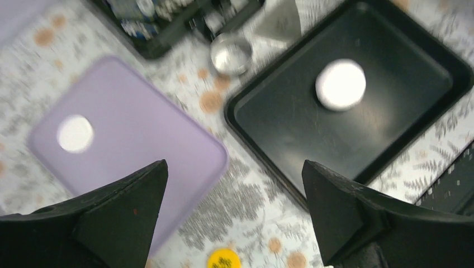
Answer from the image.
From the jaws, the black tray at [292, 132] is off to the right as seen in the photo.
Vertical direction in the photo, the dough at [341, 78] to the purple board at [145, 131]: down.
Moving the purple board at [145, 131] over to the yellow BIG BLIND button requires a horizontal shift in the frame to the right.
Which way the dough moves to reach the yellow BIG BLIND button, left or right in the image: left.
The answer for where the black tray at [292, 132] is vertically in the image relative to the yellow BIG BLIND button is up.
